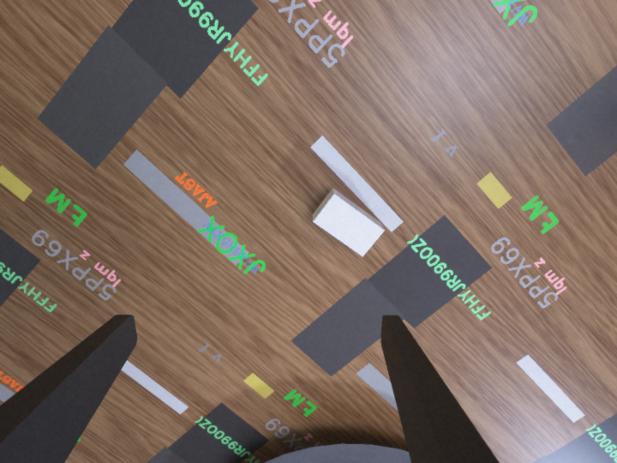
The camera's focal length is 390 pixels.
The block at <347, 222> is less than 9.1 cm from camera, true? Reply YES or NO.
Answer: NO
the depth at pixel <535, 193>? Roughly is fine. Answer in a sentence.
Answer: From where the picture was taken, pixel <535, 193> is about 23 cm away.
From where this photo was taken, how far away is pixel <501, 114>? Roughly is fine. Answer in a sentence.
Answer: The estimated depth of pixel <501, 114> from the camera is 22 cm.
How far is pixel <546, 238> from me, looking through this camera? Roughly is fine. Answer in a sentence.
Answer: From where the picture was taken, pixel <546, 238> is about 24 cm away.
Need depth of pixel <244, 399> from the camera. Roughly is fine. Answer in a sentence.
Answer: The camera's distance to pixel <244, 399> comes out to 28 cm.
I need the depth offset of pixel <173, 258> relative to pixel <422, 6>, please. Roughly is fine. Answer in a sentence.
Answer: The difference in camera distance, pixel <173, 258> minus pixel <422, 6>, is 5 cm.
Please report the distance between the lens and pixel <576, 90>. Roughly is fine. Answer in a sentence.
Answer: The estimated depth of pixel <576, 90> from the camera is 21 cm.
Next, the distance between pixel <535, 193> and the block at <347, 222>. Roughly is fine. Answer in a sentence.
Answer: The segment joining pixel <535, 193> and the block at <347, 222> has a length of 12 cm.
